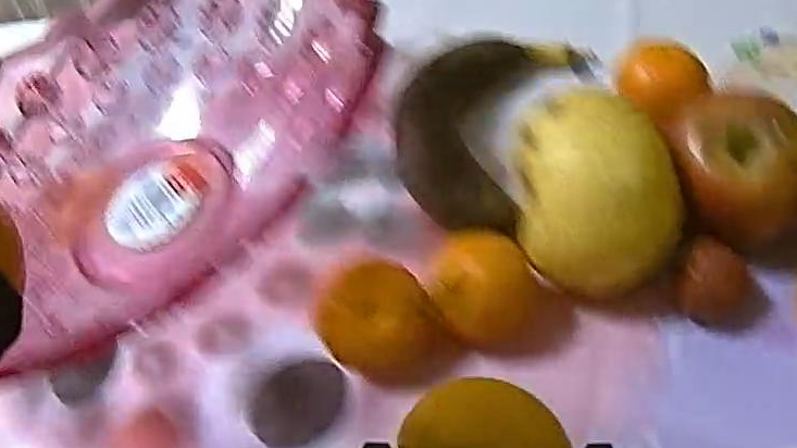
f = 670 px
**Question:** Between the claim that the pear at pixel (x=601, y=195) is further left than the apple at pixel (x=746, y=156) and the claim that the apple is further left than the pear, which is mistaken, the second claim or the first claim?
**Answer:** the second claim

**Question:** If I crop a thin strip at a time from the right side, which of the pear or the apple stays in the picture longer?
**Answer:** the pear

